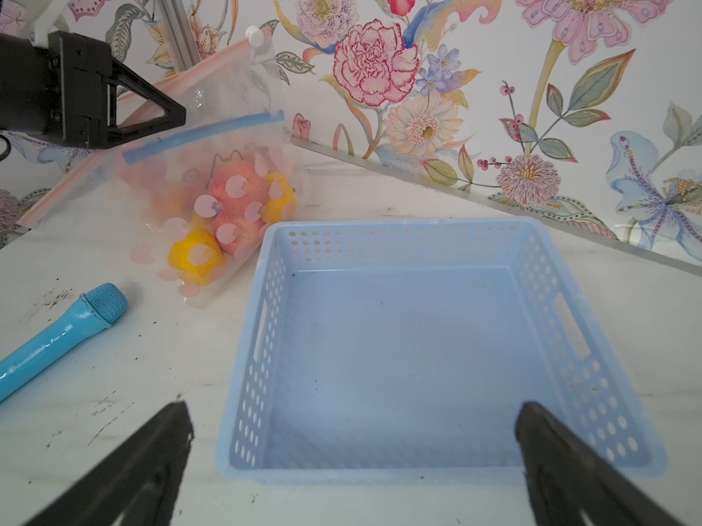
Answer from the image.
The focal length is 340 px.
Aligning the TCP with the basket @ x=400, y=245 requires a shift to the right.
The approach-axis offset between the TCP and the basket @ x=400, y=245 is 13 inches.
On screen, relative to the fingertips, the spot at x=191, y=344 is higher.
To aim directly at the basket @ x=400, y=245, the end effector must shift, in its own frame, down.
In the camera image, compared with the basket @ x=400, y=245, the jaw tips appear lower.
